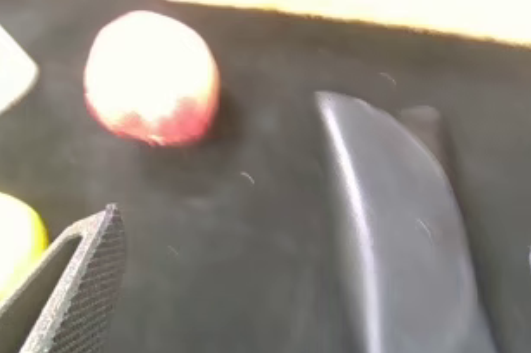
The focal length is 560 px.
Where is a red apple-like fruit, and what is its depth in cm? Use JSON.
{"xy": [149, 78], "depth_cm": 29.9}
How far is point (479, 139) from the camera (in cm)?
32.1
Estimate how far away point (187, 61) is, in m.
0.307
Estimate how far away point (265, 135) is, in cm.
34.6
